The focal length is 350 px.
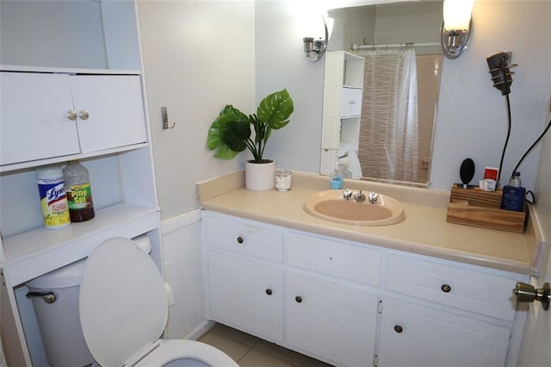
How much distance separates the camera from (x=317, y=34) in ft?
6.17

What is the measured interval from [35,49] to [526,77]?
1902mm

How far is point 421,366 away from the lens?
4.82 feet

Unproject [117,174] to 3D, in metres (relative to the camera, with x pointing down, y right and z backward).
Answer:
(-0.04, -0.71, -1.60)

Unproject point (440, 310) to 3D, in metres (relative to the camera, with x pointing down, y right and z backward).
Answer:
(0.49, 0.64, -1.38)

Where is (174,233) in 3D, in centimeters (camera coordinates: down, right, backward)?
(25, -49, -173)

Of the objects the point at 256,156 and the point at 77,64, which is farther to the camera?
the point at 256,156

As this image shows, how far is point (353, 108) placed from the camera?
1.88 metres

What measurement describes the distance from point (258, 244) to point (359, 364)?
2.34ft

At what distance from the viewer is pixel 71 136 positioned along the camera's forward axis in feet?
3.91

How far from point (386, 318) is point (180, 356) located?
0.85 metres

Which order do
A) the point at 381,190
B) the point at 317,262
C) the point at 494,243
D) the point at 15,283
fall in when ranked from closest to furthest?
the point at 15,283 → the point at 494,243 → the point at 317,262 → the point at 381,190

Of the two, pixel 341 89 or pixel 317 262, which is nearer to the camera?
pixel 317 262

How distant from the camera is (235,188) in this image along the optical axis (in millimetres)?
2096

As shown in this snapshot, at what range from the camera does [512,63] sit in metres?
1.49

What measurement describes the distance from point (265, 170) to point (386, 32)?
94cm

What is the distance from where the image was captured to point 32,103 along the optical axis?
107 cm

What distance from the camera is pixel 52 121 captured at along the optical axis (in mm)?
1133

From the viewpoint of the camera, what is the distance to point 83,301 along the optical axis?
115cm

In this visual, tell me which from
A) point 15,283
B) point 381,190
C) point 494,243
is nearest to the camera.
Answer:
point 15,283

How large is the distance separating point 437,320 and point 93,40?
5.80ft

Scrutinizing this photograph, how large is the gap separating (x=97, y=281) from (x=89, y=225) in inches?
10.4

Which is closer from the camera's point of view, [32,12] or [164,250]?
[32,12]
